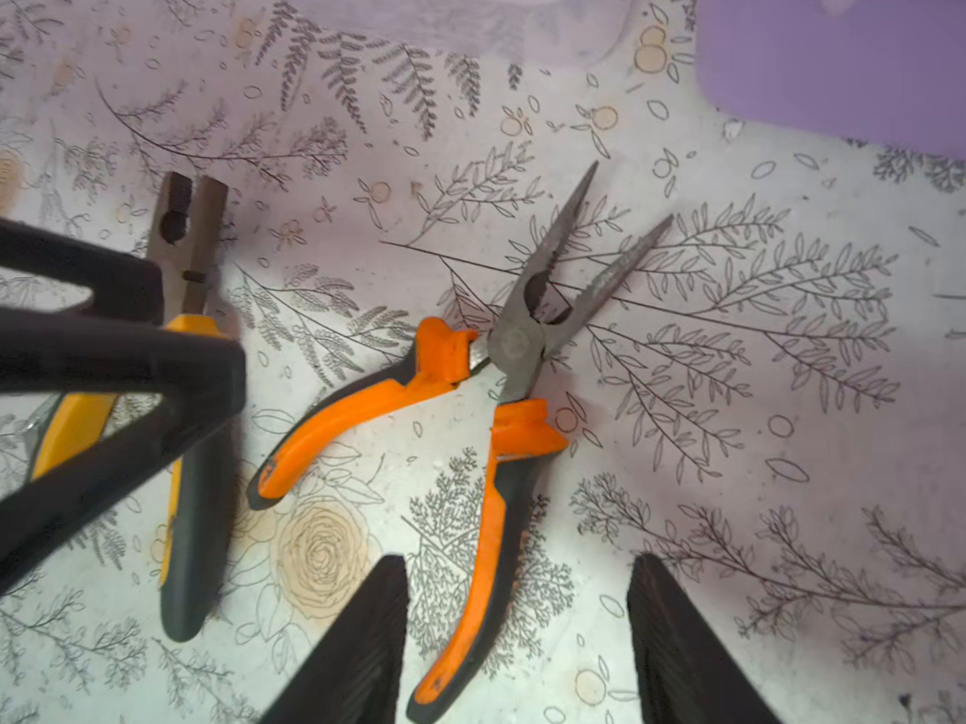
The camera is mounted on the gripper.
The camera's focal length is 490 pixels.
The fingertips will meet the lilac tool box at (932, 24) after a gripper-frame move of 8.7 cm to the right, 9.2 cm up and 5.2 cm forward.
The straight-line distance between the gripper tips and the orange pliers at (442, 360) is 6.8 cm.
